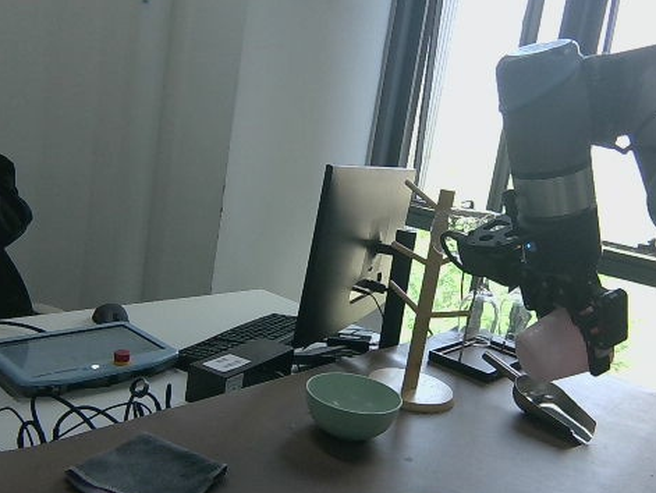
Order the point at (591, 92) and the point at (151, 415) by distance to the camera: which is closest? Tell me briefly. The point at (591, 92) is nearer.
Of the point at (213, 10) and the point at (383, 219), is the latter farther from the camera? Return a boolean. false
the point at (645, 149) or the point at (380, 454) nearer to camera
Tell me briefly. The point at (645, 149) sits closer.
